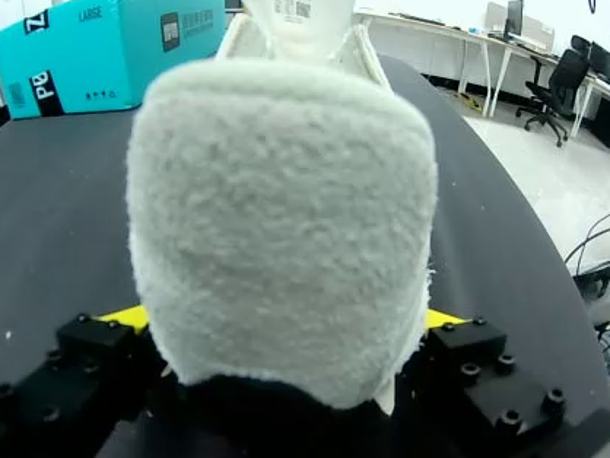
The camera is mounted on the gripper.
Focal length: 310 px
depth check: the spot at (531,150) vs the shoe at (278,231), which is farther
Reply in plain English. For the spot at (531,150) versus the shoe at (278,231), the deeper object is the spot at (531,150).
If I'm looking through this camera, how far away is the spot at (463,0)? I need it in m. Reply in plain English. The distance between the lens and the spot at (463,0) is 2.15 metres.
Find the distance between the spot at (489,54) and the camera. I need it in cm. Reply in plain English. The distance from the camera to the spot at (489,54) is 237 centimetres.
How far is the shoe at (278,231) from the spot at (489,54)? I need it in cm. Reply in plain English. The shoe at (278,231) and the spot at (489,54) are 349 centimetres apart.
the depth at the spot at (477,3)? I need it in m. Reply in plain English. The distance from the camera to the spot at (477,3) is 2.14 metres.
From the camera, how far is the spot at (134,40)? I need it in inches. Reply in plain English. The spot at (134,40) sits 11 inches from the camera.
